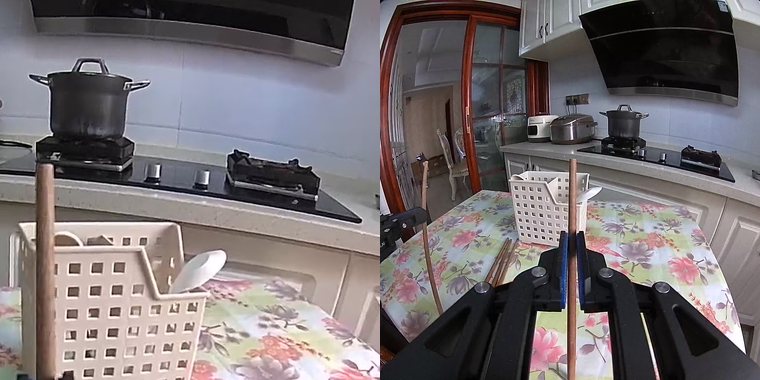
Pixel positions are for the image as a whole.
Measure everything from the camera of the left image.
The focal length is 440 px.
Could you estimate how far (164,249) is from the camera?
1.387ft

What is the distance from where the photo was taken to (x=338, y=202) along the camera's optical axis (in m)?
1.084

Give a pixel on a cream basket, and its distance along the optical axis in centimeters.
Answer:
(119, 331), 33.0 centimeters

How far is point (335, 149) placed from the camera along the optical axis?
1.396 meters

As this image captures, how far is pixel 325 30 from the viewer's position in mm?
1198

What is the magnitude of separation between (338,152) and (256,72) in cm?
35.5

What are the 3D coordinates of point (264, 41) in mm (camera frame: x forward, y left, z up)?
(1244, -240, 433)

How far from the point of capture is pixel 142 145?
1.388m

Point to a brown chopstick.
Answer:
(45,309)

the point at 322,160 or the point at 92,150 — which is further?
the point at 322,160

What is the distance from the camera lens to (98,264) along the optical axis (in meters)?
0.314

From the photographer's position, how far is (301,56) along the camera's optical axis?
1.262 m

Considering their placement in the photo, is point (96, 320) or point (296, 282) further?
point (296, 282)

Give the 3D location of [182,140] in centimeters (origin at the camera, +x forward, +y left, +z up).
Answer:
(139.3, 1.8, 15.2)

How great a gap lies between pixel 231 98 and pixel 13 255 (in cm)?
82.9

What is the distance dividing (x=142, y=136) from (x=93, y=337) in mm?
1104

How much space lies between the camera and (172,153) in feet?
4.503

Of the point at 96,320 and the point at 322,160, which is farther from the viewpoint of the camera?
the point at 322,160

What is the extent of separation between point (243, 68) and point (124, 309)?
114.8 cm
